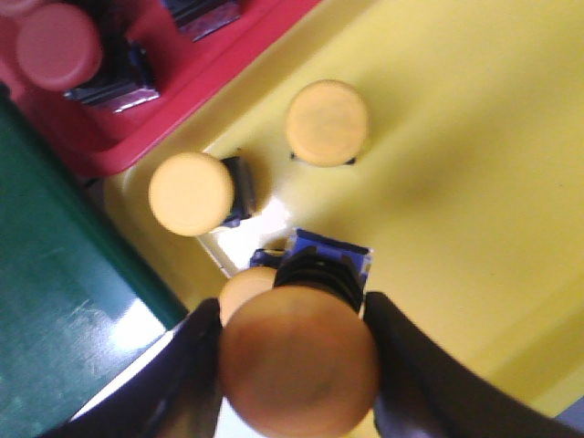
Of the yellow plastic tray @ (463, 191) and the yellow mushroom-head push button @ (327, 125), the one nearer the lens is the yellow mushroom-head push button.
